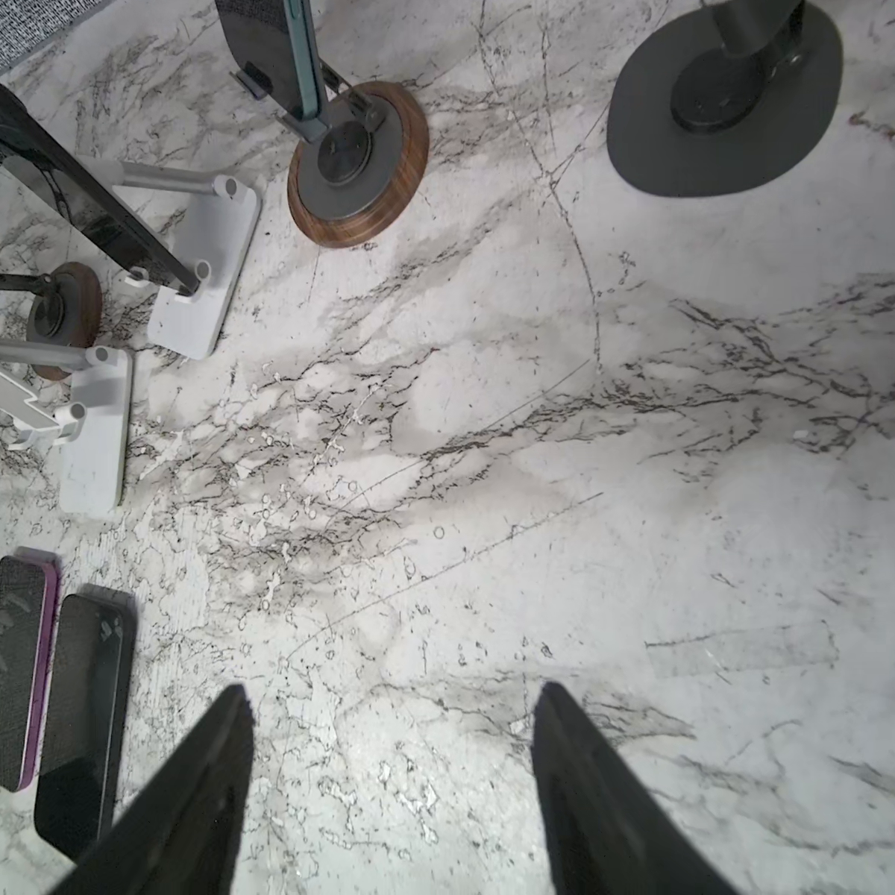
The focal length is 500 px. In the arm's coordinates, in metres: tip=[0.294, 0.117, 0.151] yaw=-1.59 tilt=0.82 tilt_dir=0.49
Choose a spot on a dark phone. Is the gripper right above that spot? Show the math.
Dark phone: at (77, 750)
Spot straight below the gripper: (532, 622)
Offset right in the image ≈ -0.289 m
Offset up in the image ≈ -0.086 m
Image right, in the arm's axes = (cos(yaw), sin(yaw)) = (cos(-1.59), sin(-1.59)) = (-0.019, -1.000)
Image up, in the arm's axes = (-sin(yaw), cos(yaw)) = (1.000, -0.019)
Move = offset right × image right + offset up × image up = -0.289 × (-0.019, -1.000) + (-0.086) × (1.000, -0.019) = (-0.081, 0.291) m
New position = tip + move = (0.294, 0.117) + (-0.081, 0.291) = (0.213, 0.408) m
Length of the move = √((-0.081)² + 0.291²) = 0.302 m
Lined up (within 0.02 m)? 0.302 ≥ 0.02, so no
